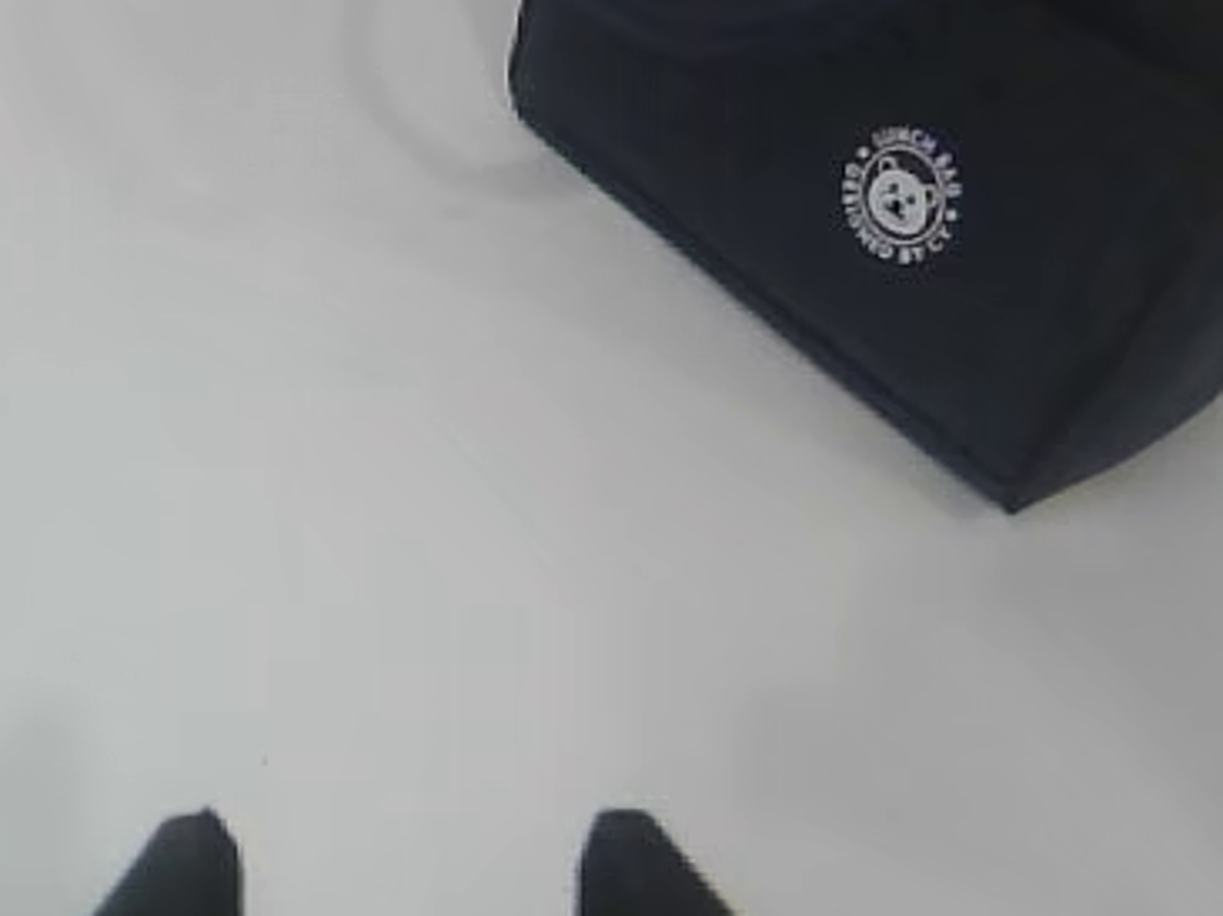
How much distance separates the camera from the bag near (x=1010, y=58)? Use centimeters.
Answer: 37.4cm
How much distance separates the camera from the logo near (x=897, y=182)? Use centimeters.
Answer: 41.5cm
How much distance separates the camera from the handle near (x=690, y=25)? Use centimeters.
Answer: 37.7cm
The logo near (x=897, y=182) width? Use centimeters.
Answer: 3.1cm
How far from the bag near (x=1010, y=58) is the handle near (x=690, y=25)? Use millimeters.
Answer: 72mm
